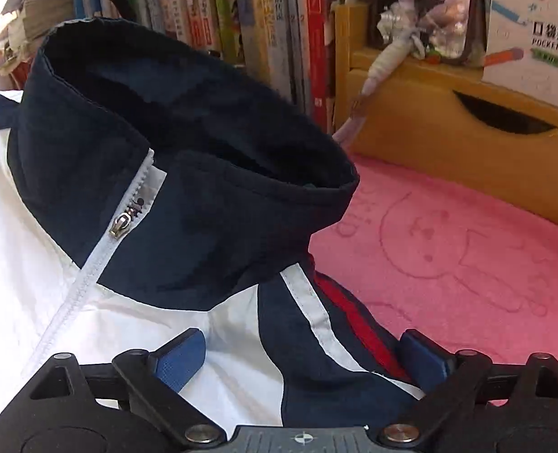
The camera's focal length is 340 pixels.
From where the picture was taken, the point at [535, 284] is about 15.2 cm away.
The distance from the point at [421, 279] to the point at [462, 245] is 4.0 cm.
Of the pair the point at [205, 30] and the point at [497, 300], the one farther out is the point at [205, 30].
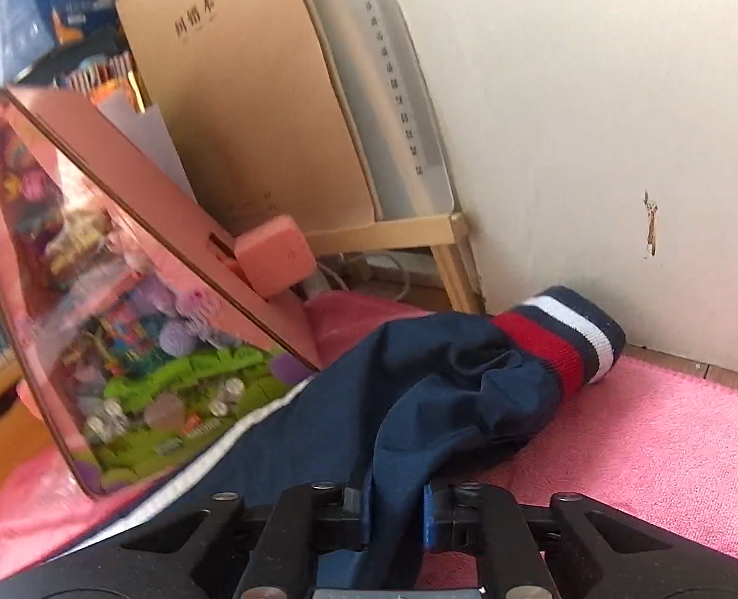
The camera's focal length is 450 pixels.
From where the picture was taken, the cream wall at [659, 155] is about 14.1 cm away.
The distance from the pink cloth at [690, 461] to the cream wall at [659, 155] is 11.5 cm.
Of the pair the pink cloth at [690, 461] and the pink toy box at [135, 318], the one farther out is the pink toy box.
